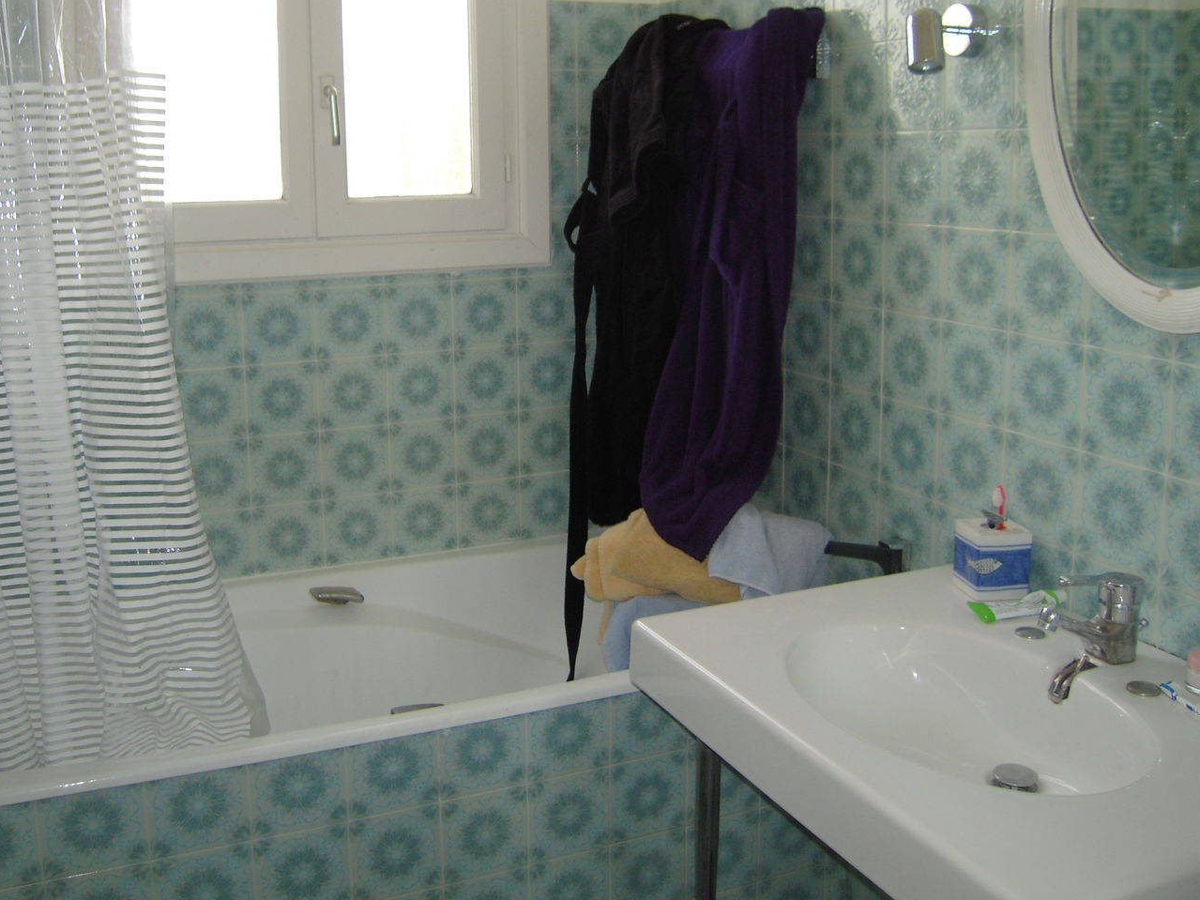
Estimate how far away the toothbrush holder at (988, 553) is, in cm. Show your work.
Opposite edges: (983, 517), (983, 600)
Real span ≈ 12.4 cm
Span in the image = 600 - 517 = 83 px
Focal length ≈ 1210 px
Depth = focal length × real span / span in the image = 1210 × 12.4 / 83 = 180.8 cm
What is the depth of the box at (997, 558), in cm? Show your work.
Opposite edges: (983, 517), (983, 599)
Real span ≈ 12.4 cm
Span in the image = 599 - 517 = 82 px
Depth = focal length × real span / span in the image = 1210 × 12.4 / 82 = 183.0 cm
